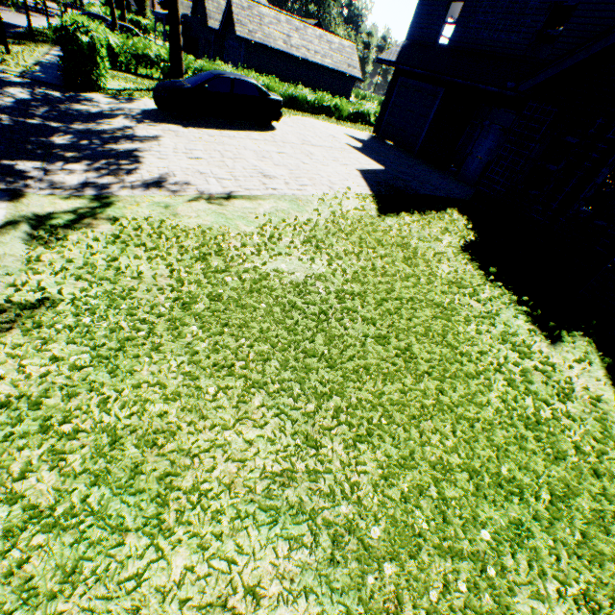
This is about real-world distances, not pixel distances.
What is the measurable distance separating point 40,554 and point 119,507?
1.68 ft

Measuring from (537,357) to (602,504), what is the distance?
2.22 m

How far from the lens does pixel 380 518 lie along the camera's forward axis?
2.85 metres

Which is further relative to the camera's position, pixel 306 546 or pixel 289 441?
pixel 289 441

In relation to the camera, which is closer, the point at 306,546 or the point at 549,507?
the point at 306,546

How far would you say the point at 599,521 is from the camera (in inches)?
121

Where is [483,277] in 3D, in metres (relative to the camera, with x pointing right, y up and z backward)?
(3.75, 0.64, -6.54)

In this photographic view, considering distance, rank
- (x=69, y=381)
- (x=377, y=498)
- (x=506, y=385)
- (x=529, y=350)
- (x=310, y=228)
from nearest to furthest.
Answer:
(x=377, y=498) < (x=69, y=381) < (x=506, y=385) < (x=529, y=350) < (x=310, y=228)

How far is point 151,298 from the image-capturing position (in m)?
4.42

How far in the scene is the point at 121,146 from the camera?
27.9ft

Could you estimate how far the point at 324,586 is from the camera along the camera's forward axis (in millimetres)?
2473

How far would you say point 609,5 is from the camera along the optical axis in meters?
9.45

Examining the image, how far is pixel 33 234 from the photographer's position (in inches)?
193

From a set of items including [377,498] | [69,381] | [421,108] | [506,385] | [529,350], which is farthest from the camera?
[421,108]

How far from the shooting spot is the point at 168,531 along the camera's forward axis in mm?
2529

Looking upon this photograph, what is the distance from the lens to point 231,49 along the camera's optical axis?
25.3 meters

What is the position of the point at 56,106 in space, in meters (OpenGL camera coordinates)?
(-8.28, 6.63, -10.13)

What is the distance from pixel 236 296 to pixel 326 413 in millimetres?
2241

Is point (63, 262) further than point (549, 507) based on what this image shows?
Yes

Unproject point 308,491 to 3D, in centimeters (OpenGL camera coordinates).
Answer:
(1, -175, -293)

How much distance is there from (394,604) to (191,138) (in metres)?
11.9

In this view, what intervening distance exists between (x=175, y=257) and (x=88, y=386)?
252cm

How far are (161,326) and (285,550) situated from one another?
293cm
